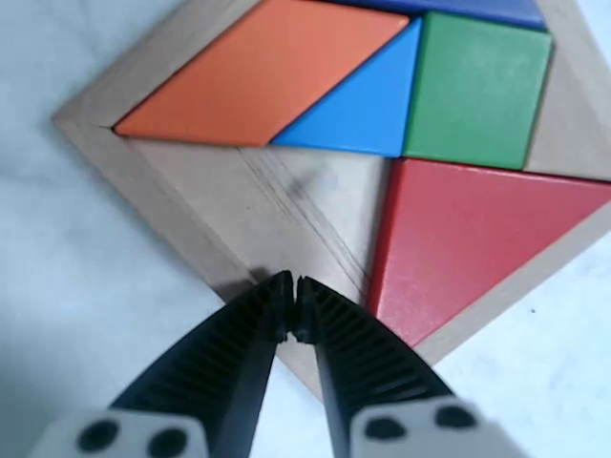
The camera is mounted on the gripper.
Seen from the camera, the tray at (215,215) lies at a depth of 120 mm.
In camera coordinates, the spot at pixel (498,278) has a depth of 138 mm.
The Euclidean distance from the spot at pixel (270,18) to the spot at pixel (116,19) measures 37 mm.
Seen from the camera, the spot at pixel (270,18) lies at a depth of 108 mm.
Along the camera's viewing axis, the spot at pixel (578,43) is 125 mm out.
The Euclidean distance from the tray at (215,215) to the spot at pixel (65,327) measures 53 mm.
